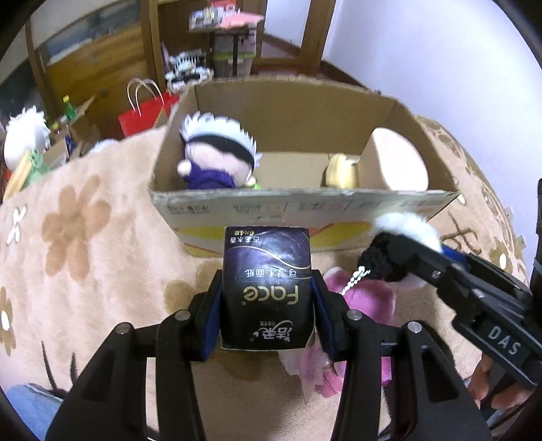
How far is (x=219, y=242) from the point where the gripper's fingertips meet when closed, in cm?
5.5

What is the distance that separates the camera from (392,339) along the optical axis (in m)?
0.06

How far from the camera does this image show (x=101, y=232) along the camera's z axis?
19.0 cm

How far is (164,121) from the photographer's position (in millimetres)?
596

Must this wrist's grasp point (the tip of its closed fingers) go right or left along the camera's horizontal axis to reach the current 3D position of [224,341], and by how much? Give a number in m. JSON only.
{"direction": "left", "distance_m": 0.021}

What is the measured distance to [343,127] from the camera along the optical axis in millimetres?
231

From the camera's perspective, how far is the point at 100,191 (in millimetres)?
215

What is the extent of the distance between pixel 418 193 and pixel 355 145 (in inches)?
6.58

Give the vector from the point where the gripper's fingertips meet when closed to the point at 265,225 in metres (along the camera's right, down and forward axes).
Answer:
(-0.002, -0.033, 0.012)

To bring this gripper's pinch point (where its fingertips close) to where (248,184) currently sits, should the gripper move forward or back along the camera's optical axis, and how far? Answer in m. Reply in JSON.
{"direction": "forward", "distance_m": 0.060}

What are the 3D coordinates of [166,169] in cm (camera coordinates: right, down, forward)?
(-7.0, -3.6, 12.9)

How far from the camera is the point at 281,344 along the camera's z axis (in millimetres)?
87

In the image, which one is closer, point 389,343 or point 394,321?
point 389,343

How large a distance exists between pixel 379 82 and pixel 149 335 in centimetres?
188.5

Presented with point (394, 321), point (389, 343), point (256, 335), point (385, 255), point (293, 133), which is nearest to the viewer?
point (389, 343)

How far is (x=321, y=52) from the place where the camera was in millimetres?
1522

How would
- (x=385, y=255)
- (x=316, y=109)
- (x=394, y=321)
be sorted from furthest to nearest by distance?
(x=316, y=109) > (x=394, y=321) > (x=385, y=255)

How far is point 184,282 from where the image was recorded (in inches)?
7.22

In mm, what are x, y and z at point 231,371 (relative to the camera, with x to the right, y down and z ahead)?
(-32, 132, 149)

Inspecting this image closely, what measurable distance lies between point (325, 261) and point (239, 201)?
0.434 feet

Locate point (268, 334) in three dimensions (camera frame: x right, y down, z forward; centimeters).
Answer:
(0.0, 5.2, 8.8)

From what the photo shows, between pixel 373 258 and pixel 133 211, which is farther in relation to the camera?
pixel 133 211

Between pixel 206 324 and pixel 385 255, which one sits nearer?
pixel 206 324

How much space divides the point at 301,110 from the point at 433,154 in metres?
0.15

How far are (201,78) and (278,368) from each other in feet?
3.88

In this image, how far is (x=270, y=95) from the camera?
7.49 inches
